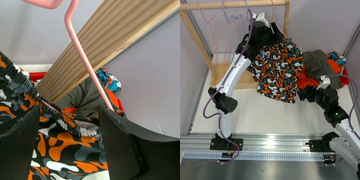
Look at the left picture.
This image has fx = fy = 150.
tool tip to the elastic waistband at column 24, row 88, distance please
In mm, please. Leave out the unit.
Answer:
54
